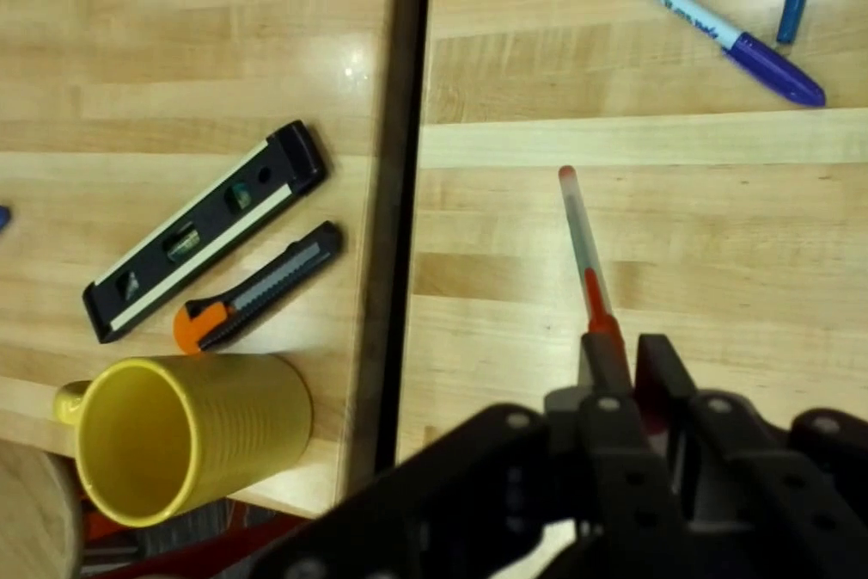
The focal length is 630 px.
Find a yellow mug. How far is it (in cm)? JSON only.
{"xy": [192, 422], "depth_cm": 32.1}
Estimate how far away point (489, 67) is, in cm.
37.6
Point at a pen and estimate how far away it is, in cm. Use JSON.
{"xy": [766, 65], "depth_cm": 31.3}
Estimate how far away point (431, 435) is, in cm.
38.8
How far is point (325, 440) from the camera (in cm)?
41.0
